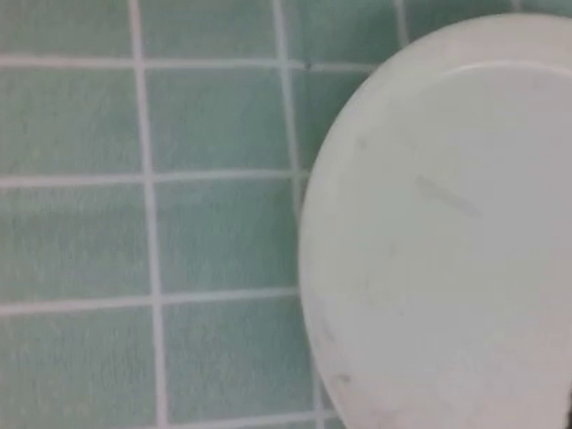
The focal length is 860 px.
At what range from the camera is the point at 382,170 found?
306 mm

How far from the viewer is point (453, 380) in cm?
29.2

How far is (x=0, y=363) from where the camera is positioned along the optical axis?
0.262 metres

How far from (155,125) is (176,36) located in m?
0.034

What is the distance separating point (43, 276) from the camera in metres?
0.271

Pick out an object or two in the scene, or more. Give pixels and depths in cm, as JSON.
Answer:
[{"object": "white plate", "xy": [517, 271], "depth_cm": 30.7}]

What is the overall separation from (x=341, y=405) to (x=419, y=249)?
0.211 feet

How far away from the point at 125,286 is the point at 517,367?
13.8 cm

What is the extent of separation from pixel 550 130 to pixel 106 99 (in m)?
0.164

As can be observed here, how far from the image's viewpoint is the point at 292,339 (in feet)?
0.925

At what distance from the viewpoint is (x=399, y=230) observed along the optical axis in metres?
0.302

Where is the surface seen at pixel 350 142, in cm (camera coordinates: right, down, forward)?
(2.3, -2.6, 30.4)

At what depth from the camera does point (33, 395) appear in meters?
0.262

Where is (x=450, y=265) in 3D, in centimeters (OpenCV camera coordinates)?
(5.9, 1.8, 30.3)

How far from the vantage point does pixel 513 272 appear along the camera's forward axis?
306 mm
